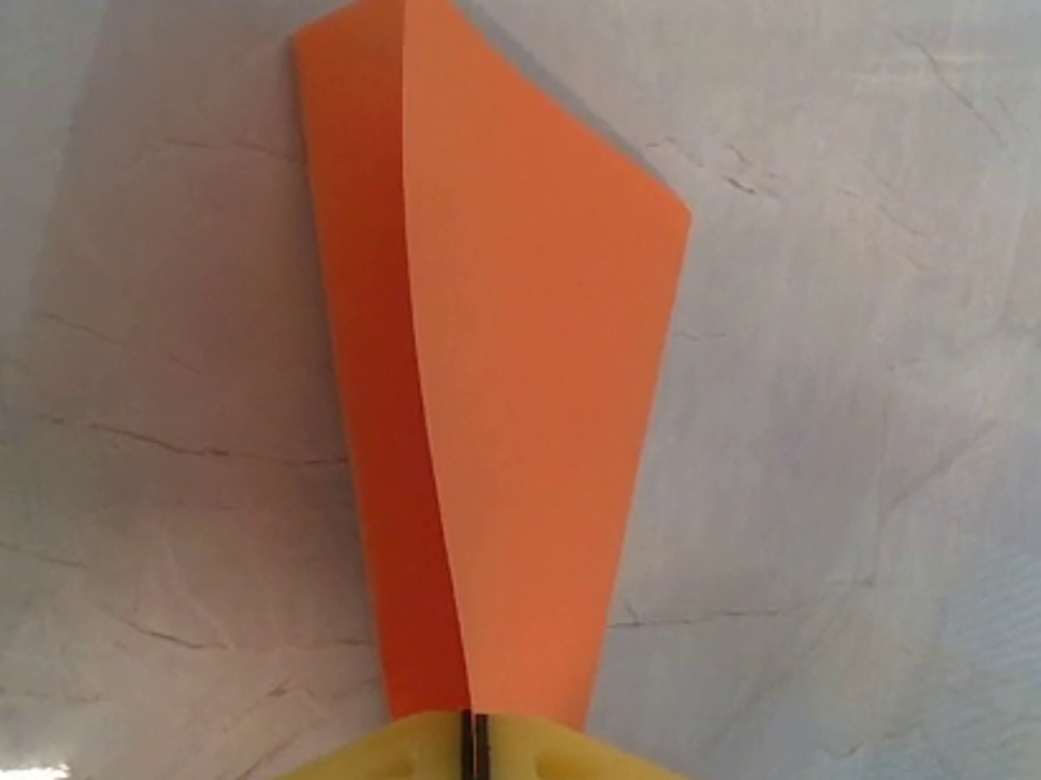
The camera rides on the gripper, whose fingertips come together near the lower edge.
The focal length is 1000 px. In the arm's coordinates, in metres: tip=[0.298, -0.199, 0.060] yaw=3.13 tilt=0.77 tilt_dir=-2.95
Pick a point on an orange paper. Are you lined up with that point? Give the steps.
Orange paper: at (497, 249)
Going straight down, the gripper lands at: (235, 603)
Gap right in the image ≈ 0.039 m
Gap up in the image ≈ 0.039 m
Image right, in the arm's axes = (cos(yaw), sin(yaw)) = (cos(3.13), sin(3.13)) = (-1.000, 0.012)
Image up, in the arm's axes = (-sin(yaw), cos(yaw)) = (-0.012, -1.000)
Move = gap right × image right + gap up × image up = 0.039 × (-1.000, 0.012) + 0.039 × (-0.012, -1.000) = (-0.039, -0.039) m
Goal = tip + move = (0.298, -0.199) + (-0.039, -0.039) = (0.259, -0.238) m
Length of the move = √((-0.039)² + (-0.039)²) = 0.055 m
Lined up (within 0.02 m)? 0.055 ≥ 0.02, so no
